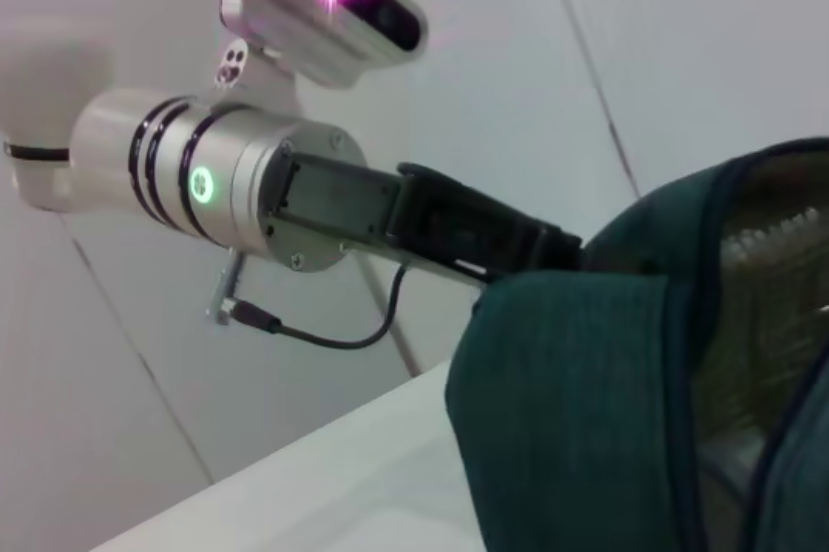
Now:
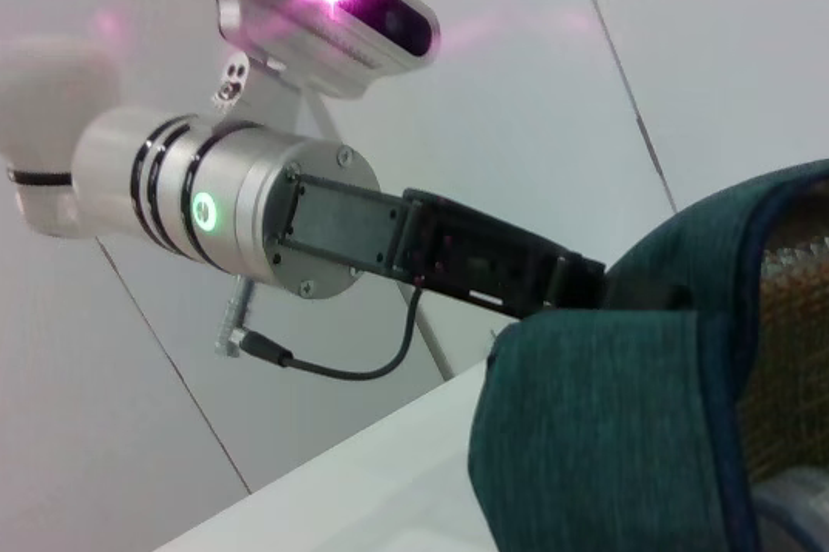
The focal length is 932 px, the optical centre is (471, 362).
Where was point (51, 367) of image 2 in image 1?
[19, 358]
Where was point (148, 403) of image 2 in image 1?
[117, 396]
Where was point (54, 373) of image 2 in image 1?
[22, 364]
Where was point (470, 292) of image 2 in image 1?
[455, 260]
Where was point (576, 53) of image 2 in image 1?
[552, 53]
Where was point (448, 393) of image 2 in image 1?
[420, 383]
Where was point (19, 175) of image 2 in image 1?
[16, 149]
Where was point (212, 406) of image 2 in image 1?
[181, 400]
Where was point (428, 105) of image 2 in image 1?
[405, 103]
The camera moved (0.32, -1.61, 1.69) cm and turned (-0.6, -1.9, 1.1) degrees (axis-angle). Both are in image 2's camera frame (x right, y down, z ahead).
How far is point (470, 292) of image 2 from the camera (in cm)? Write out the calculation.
Same point in image 1: (455, 260)
Lens distortion: small
With the camera's turn undone = (455, 260) rotated by (0.6, 1.9, -1.1) degrees = (484, 250)
Shift in y = 250 − 292 = -42 px
Pixels from centre = 250 − 362 = -112 px
Depth = (focal length × move down − pixels from centre × move ahead) / shift = (932 × (-1.61) − (-112) × 1.69) / (-42) = (-1500.52 − (-189.28)) / (-42) = -1311.24 / (-42) = 31.2 cm
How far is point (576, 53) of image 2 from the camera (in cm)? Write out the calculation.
Same point in image 1: (552, 53)
Lens distortion: small
With the camera's turn undone = (552, 53) rotated by (0.6, 1.9, -1.1) degrees = (577, 39)
Shift in y = 39 − 53 = -14 px
Pixels from centre = 39 − 362 = -323 px
Depth = (focal length × move down − pixels from centre × move ahead) / shift = (932 × (-1.61) − (-323) × 1.69) / (-14) = (-1500.52 − (-545.87)) / (-14) = -954.65 / (-14) = 68.2 cm
